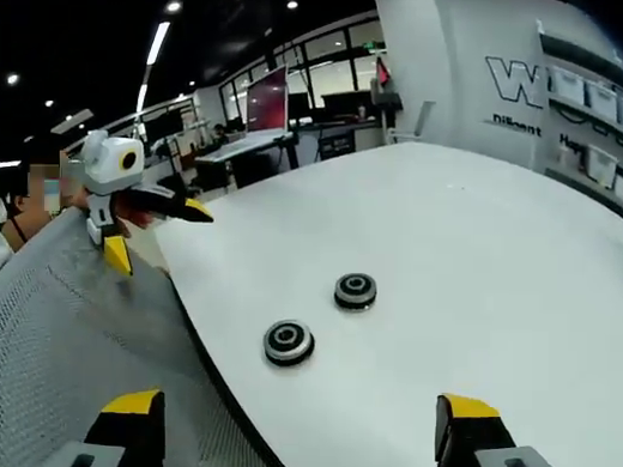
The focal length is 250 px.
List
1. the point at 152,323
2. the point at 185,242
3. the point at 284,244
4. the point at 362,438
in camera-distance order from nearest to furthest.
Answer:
the point at 362,438, the point at 152,323, the point at 284,244, the point at 185,242

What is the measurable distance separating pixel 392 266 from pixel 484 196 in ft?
1.10

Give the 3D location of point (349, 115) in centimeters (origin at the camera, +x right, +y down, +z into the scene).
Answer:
(40.0, -125.7, 246.0)

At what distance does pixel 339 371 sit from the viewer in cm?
18.2

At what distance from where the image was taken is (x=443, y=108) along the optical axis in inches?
62.77

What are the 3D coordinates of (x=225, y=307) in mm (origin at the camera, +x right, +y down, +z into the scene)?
(-98, 83, 269)

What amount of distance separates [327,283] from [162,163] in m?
3.31

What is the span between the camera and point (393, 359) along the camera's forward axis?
0.18 metres

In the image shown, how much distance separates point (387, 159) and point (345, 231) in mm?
471

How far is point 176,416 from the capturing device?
133 millimetres

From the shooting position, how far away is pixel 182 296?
0.971 feet

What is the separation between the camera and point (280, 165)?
2081mm

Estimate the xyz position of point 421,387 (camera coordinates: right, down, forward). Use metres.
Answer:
(0.087, 0.115, 0.156)

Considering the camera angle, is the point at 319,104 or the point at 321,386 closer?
the point at 321,386

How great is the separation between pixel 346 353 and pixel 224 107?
5.10 meters

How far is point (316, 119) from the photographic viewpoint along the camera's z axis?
2.41 meters

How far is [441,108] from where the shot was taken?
1613mm

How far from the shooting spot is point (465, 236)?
1.067 ft

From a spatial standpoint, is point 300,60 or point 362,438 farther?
point 300,60

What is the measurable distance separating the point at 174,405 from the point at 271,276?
192 millimetres

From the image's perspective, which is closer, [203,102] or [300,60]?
[300,60]

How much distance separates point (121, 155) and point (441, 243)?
425 millimetres

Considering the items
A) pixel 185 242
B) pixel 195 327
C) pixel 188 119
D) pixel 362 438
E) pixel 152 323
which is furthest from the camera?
pixel 188 119
